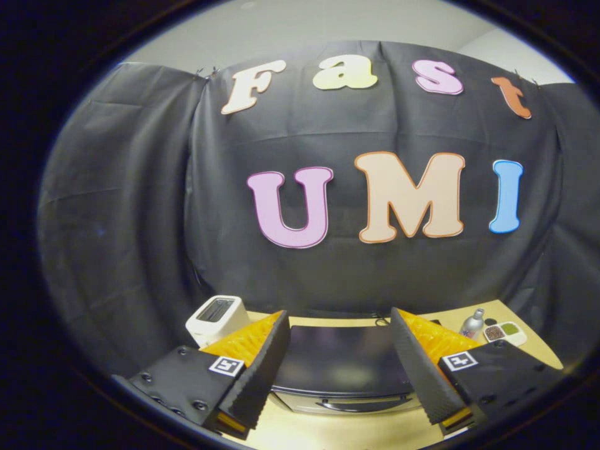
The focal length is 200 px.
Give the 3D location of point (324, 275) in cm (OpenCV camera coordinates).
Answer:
(8.0, 20.5, 69.7)

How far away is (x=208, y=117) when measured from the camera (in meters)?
0.752

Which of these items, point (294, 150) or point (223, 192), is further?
point (223, 192)

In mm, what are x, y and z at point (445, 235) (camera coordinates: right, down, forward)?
(461, 37, 536)

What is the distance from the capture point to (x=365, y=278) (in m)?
0.651

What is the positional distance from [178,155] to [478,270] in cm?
138.3

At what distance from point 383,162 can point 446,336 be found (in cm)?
58.2

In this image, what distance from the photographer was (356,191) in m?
0.601

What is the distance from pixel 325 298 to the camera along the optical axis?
2.360ft

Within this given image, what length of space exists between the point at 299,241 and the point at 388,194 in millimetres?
342

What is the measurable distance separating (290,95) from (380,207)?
586mm

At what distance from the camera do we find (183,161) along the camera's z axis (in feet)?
2.685

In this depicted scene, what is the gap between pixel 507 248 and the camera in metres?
0.462

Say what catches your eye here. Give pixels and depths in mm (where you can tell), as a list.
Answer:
- white pop-up toaster (217,319): 502 mm
- tabletop (337,431)
- booth wall (125,219)
- curved metal door handle (362,406)
- white divided dish (504,332)
- toaster oven (343,372)

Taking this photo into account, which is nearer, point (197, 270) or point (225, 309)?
point (225, 309)

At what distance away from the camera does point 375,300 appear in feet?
2.164

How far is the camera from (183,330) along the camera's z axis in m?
0.783

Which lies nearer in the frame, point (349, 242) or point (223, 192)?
point (349, 242)
